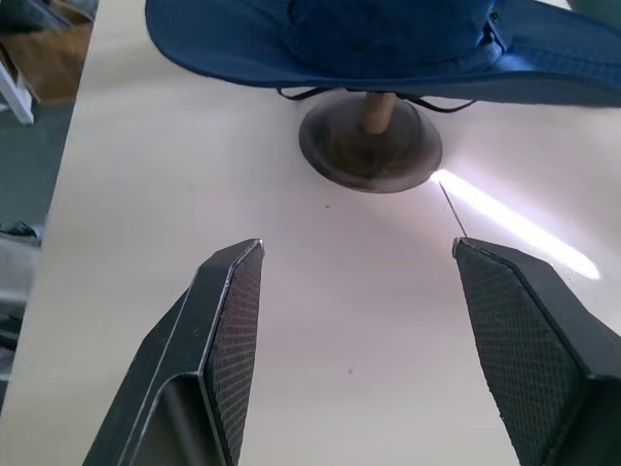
How far from the camera would you say the spot at [243, 425] is?
a) 7.5cm b) 1.8cm c) 3.7cm
a)
How far from the camera would you say the spot at [210, 414] is?
a) 6.2cm b) 14.1cm c) 9.4cm d) 4.1cm
a)
How far from the camera would you say the spot at [252, 273] is?
a) 4.1cm b) 8.8cm c) 18.7cm d) 39.6cm
b)
How far from the camera would you say the spot at [578, 401] is?
a) 4.0cm b) 5.9cm c) 2.7cm
b)
How far from the camera would you say the spot at [301, 160] is?
a) 25.1cm b) 35.6cm
b)
How far from the camera would you say the spot at [173, 349] is?
a) 6.2cm b) 0.6cm c) 1.4cm d) 2.9cm
a)
How far is the spot at [412, 187] from where the picture was taken?
a) 34.9cm b) 18.1cm
a)
